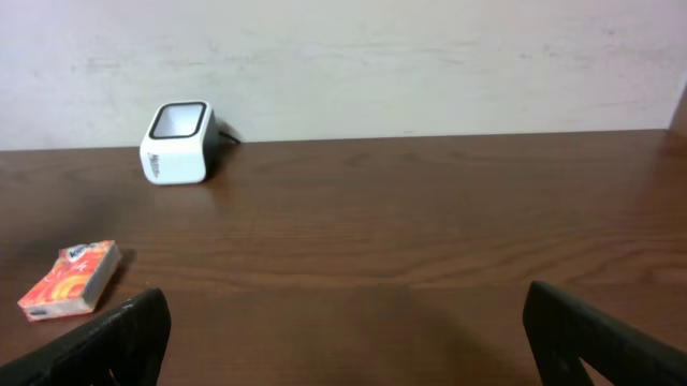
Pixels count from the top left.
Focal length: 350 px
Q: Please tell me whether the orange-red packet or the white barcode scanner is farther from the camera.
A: the white barcode scanner
